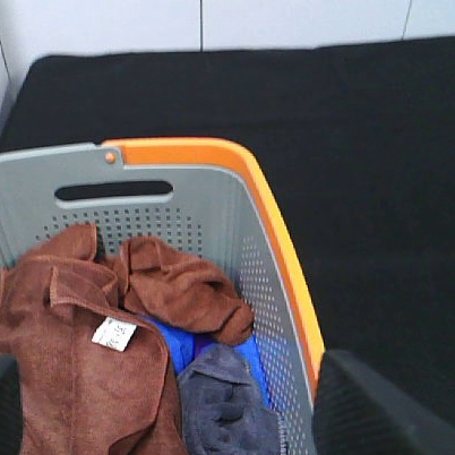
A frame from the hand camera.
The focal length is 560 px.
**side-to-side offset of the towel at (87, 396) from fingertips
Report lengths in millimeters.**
54 millimeters to the left.

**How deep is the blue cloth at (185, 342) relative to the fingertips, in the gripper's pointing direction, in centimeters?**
Roughly 34.6 centimeters.

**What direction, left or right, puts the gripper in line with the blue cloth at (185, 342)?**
Right.

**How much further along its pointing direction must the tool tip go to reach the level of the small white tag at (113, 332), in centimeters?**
Roughly 29.9 centimeters.

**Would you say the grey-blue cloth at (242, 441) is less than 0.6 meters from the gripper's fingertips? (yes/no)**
Yes.

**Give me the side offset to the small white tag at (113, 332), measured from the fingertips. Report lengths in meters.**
0.038 meters to the left.

